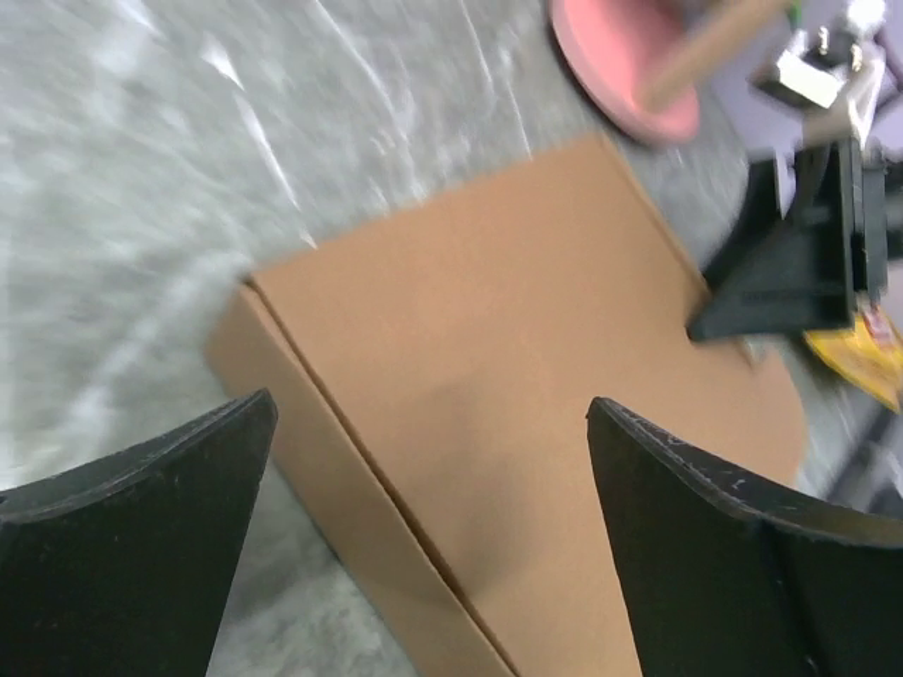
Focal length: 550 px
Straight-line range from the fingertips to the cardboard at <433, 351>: 6.1cm.
